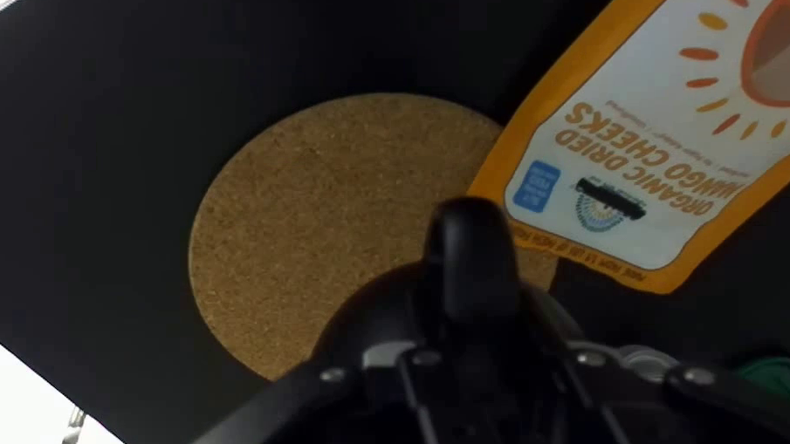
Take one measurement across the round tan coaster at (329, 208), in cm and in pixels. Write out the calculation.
Real size ~ 15.3 cm
Edge pixels: (201, 317), (445, 101)
Apparent size = sqrt((445 - 201)**2 + (317 - 101)**2) = 326 px
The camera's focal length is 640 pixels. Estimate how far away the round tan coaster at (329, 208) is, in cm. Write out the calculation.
Depth = focal length * real size / apparent size = 640 * 15.3 / 326 = 30.0 cm
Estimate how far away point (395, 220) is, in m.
0.289
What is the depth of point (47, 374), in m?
0.341
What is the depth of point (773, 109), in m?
0.250
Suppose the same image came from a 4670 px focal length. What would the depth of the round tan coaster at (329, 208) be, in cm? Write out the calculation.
Depth = focal length * real size / apparent size = 4670 * 15.3 / 326 = 219.2 cm
